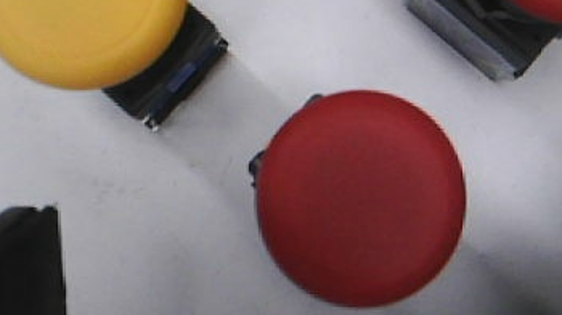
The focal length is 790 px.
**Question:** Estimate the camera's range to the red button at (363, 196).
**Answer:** 5.5 in

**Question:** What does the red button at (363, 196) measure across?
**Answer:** 1.5 in

